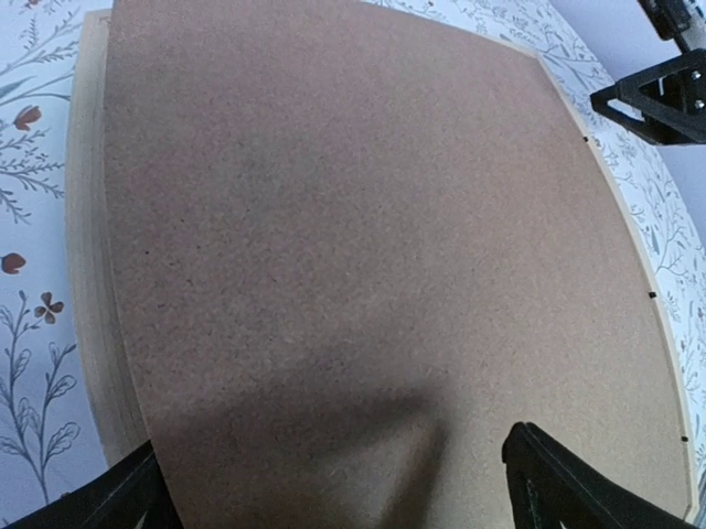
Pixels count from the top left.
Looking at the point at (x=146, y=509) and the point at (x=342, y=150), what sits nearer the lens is the point at (x=146, y=509).
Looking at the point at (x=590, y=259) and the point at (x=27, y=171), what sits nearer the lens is the point at (x=27, y=171).
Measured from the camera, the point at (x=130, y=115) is 9.8 cm away.
